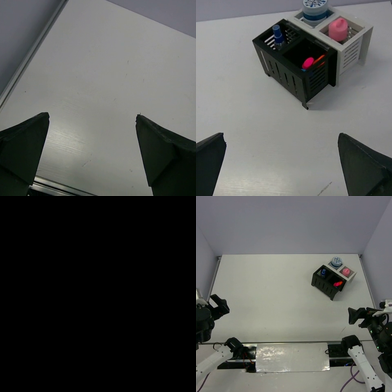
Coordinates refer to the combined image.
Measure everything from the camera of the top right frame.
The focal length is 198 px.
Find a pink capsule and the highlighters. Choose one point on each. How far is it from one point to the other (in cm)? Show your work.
Pink capsule: at (339, 29), depth ≈ 43.0 cm
Highlighters: at (309, 61), depth ≈ 42.8 cm
Offset in the image plane ≈ 9.7 cm
Depth offset = 43.0 - 42.8 = 0.2 cm
Straight-line distance = √(offset in the image plane² + depth offset²) = √(9.7² + 0.2²) = 9.7 cm
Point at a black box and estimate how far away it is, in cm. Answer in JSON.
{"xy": [284, 76], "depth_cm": 48.0}
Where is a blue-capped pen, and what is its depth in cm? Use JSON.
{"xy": [278, 34], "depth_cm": 47.3}
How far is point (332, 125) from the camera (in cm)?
48.5
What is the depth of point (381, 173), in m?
0.079
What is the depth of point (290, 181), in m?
0.439
